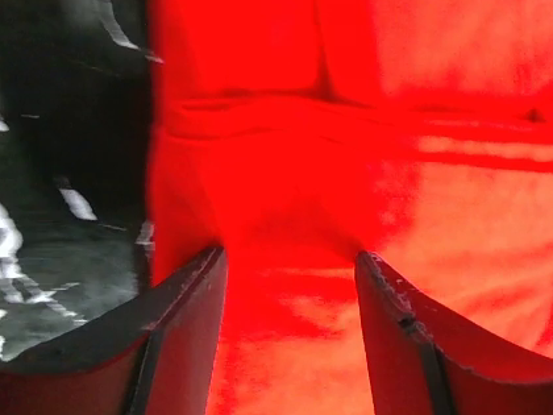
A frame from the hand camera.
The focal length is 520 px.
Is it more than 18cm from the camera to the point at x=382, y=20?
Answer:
Nope.
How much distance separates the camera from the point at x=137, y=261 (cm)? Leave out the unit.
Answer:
14.6
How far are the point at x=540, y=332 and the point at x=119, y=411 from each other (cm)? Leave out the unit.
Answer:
22.1
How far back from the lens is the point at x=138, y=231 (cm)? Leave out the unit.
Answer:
14.2
